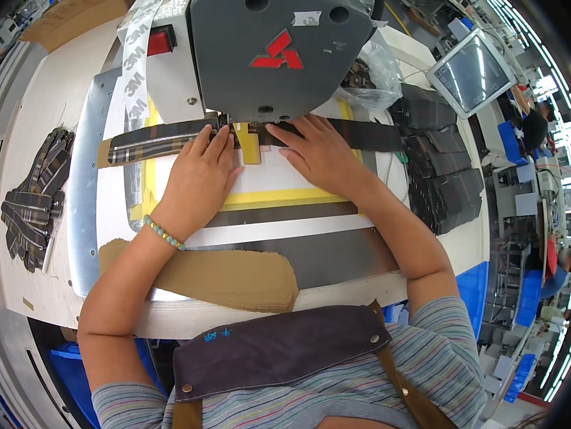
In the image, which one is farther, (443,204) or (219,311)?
(443,204)

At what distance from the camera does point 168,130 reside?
0.944 feet

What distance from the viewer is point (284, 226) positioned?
0.319m

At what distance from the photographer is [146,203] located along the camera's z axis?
0.907 feet

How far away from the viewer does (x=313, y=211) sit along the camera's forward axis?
0.334 m

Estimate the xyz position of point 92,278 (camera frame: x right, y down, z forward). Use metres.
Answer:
(-0.313, 0.102, 0.242)

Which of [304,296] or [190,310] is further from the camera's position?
[304,296]

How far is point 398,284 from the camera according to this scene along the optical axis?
1.218 feet

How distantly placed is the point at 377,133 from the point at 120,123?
1.520 feet

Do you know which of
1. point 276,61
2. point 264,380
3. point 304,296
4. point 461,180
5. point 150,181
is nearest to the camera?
point 276,61

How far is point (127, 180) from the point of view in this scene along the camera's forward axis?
0.272m

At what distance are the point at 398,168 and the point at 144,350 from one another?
2.963 ft

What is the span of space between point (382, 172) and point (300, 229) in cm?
19.0

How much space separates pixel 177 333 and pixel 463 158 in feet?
2.421

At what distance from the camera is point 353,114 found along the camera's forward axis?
367mm

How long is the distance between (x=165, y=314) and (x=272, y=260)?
0.189m

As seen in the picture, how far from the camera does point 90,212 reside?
0.251 metres

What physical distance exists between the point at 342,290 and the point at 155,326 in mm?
313

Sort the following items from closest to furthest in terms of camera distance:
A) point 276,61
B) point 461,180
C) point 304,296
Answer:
point 276,61 < point 304,296 < point 461,180

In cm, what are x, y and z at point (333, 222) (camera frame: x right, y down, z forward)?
(7.5, 1.2, 33.7)

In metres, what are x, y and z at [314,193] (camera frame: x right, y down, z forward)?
(0.045, -0.032, 0.335)

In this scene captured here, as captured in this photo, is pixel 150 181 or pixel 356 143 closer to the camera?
pixel 150 181

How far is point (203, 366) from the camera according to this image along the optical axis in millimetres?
189
